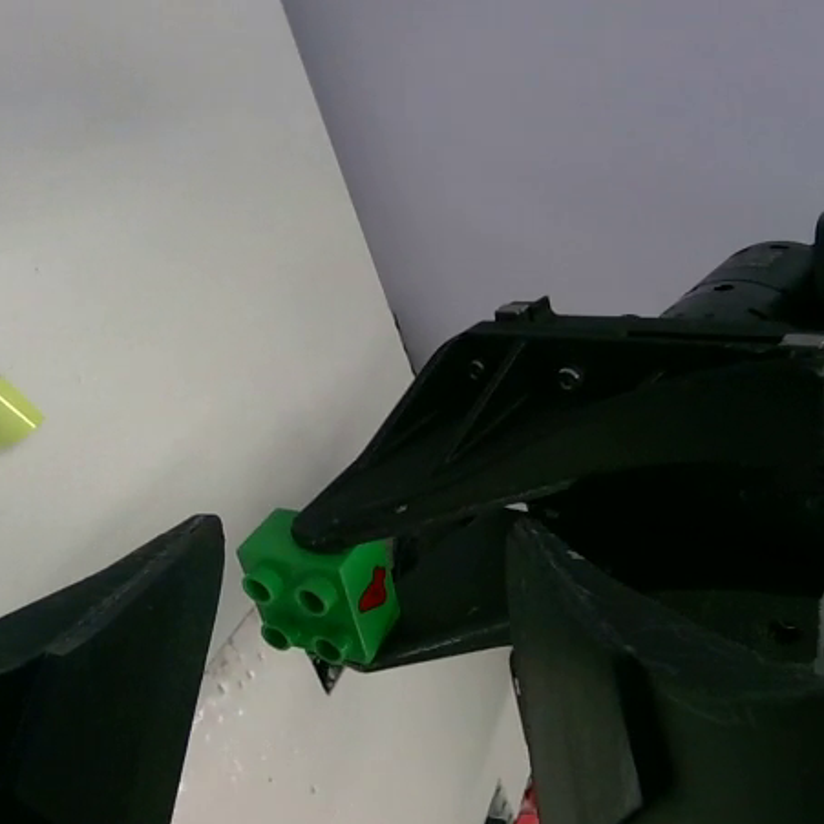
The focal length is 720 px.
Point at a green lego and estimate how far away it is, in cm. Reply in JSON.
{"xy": [326, 587], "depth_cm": 16.2}
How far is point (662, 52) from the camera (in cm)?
61.2
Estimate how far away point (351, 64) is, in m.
0.718
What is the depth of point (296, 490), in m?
0.620
